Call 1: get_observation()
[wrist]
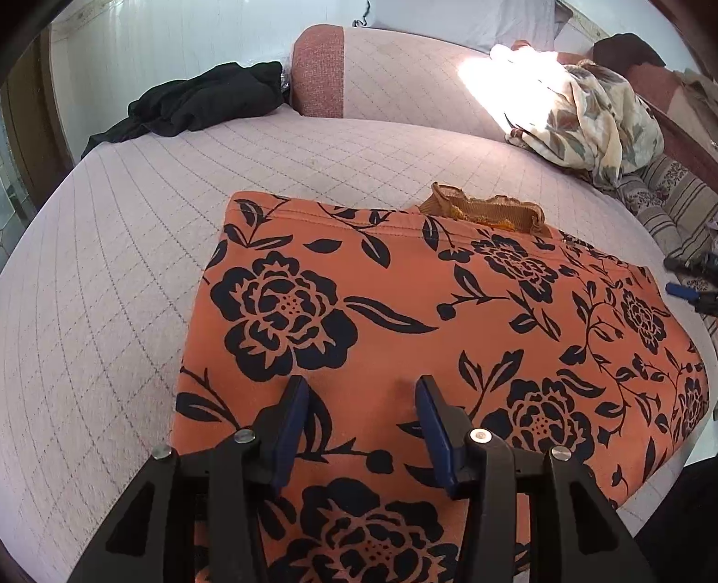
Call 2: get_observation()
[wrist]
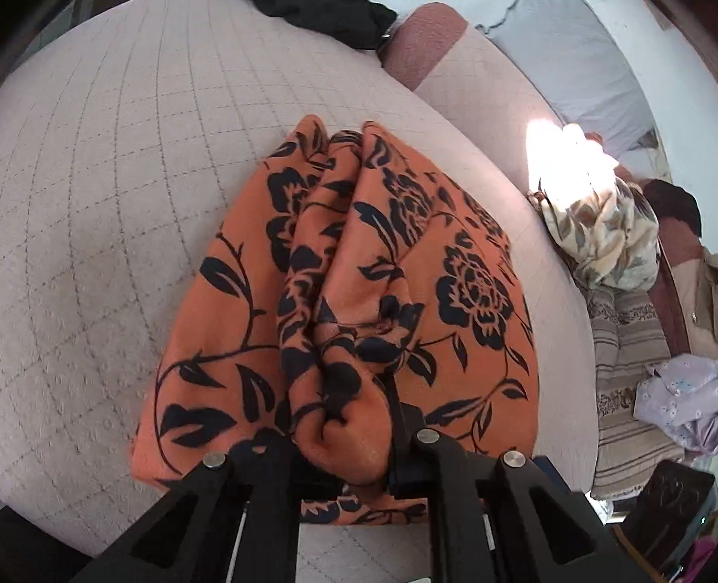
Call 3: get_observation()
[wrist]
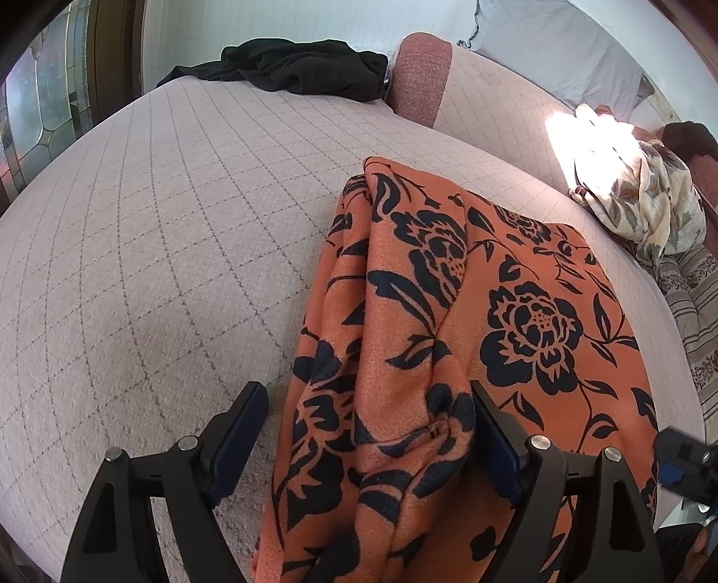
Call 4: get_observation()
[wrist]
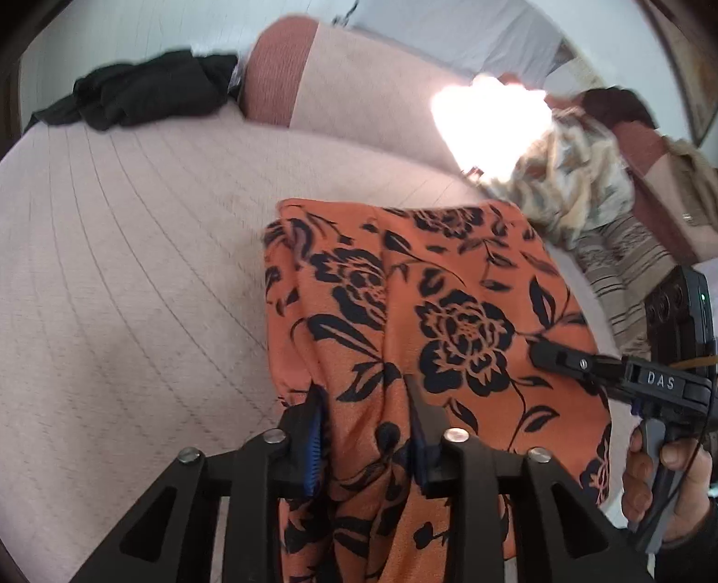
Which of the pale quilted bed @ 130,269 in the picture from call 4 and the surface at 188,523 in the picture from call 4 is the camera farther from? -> the pale quilted bed @ 130,269 in the picture from call 4
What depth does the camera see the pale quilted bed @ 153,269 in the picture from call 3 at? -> 5.6 in
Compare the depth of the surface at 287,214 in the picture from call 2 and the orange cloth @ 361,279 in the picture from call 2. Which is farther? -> the surface at 287,214 in the picture from call 2
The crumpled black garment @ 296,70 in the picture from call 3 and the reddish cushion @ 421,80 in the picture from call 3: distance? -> 10.0 in
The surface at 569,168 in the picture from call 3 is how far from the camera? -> 19.7 in
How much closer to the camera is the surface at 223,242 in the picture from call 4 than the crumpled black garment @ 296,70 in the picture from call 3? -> 5.0 in
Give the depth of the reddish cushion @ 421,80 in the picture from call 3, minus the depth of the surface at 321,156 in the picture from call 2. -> 10.5 in
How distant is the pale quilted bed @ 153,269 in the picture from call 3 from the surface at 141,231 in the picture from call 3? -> 1.8 in
